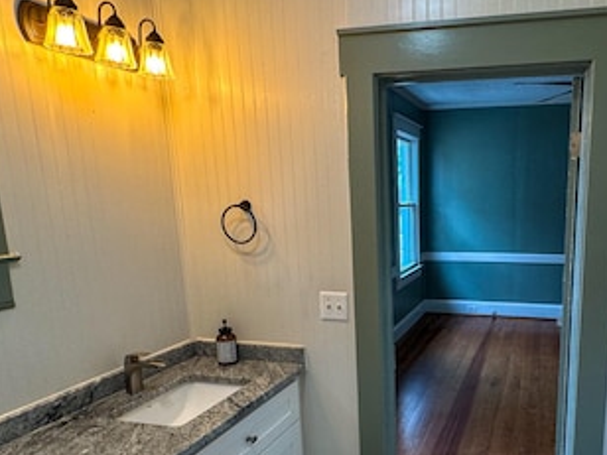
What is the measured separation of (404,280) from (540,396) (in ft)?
7.40

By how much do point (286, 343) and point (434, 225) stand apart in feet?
14.0

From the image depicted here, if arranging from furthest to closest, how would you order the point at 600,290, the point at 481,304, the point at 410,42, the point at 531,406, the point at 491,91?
the point at 481,304
the point at 491,91
the point at 531,406
the point at 410,42
the point at 600,290

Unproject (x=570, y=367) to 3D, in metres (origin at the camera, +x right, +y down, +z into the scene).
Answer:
(1.05, 0.55, 1.73)

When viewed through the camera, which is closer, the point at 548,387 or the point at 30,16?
the point at 30,16

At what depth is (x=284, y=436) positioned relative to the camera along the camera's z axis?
204 centimetres

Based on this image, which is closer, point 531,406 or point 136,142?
point 136,142

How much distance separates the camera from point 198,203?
234 centimetres

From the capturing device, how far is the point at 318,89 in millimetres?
2060

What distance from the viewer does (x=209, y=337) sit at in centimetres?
238

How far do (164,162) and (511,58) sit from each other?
1.45 metres

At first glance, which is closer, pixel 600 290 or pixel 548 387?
pixel 600 290

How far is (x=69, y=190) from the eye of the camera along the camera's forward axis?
1.95m

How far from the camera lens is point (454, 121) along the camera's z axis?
5845mm

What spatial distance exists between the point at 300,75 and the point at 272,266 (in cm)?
77

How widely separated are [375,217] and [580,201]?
2.60 ft

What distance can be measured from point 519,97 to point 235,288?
4.17 m

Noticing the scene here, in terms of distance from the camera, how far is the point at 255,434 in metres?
1.84

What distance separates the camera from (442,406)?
342 cm

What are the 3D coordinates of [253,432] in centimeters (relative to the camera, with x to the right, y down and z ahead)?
(-17, 76, 183)

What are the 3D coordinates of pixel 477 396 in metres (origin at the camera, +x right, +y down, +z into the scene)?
(1.35, 1.31, 3.52)

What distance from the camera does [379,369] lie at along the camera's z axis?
2010 millimetres

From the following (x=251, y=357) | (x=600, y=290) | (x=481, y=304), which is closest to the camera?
(x=600, y=290)
